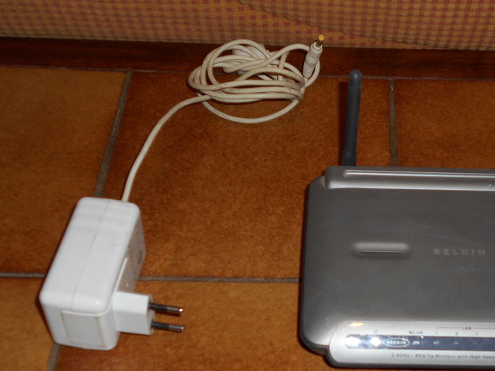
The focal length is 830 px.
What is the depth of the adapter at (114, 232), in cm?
55.0
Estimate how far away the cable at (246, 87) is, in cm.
57.9
